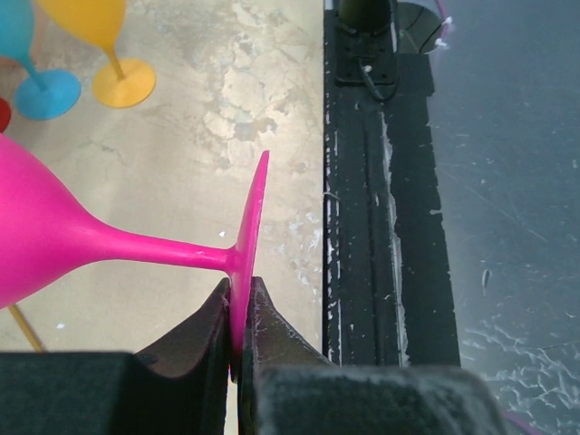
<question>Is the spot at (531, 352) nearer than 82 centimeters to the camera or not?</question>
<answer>Yes</answer>
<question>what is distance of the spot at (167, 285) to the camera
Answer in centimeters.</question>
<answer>Roughly 35.0 centimeters</answer>
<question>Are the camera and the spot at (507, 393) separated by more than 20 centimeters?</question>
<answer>Yes</answer>
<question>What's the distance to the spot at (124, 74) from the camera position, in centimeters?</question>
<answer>Roughly 44.7 centimeters</answer>
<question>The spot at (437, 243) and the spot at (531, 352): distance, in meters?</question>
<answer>Roughly 0.117 meters</answer>
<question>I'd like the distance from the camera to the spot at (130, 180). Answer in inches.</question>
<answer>Roughly 15.5 inches</answer>
